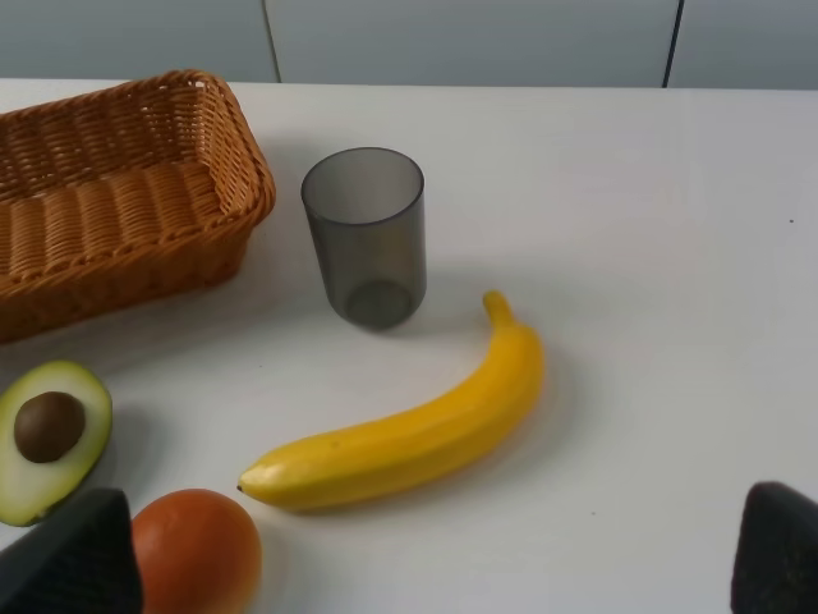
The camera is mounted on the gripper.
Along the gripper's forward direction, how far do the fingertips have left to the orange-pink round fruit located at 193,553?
The axial distance from the jaws to the orange-pink round fruit located at 193,553 is 7.0 inches.

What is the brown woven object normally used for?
Holding or carrying things

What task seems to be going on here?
Picking up items from a table

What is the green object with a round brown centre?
It is a halved avocado, possibly a toy one.

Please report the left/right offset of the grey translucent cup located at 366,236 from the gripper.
To line the gripper up with the grey translucent cup located at 366,236, it needs to move 1.0 inches to the left.

